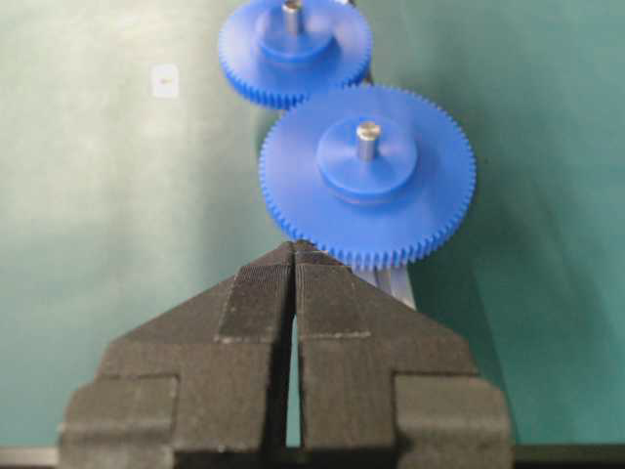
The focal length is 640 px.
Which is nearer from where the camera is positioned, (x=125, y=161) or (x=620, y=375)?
(x=620, y=375)

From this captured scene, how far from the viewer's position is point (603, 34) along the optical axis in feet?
1.54

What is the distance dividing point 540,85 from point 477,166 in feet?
0.29

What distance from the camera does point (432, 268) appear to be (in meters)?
0.38

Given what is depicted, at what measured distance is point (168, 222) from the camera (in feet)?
1.32

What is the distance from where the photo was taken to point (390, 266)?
0.33 m

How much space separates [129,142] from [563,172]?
290 mm

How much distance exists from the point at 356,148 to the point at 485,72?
0.17 meters

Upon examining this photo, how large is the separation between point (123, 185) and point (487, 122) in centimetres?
24.8

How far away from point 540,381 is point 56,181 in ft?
1.06

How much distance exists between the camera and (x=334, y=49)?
39.0 cm

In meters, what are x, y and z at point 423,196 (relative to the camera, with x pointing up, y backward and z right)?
(0.025, -0.340, 0.061)

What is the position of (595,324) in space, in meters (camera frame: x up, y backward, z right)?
(-0.045, -0.355, 0.160)

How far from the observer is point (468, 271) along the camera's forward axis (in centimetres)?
37.5

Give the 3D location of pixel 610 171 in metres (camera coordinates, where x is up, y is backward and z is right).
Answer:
(0.046, -0.407, 0.194)

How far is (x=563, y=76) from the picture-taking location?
449 mm

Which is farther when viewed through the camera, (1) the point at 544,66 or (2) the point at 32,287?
(1) the point at 544,66

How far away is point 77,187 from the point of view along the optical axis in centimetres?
41.9

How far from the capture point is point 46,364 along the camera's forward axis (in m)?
0.36

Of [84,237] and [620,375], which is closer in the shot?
[620,375]

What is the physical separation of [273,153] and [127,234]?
0.11 meters
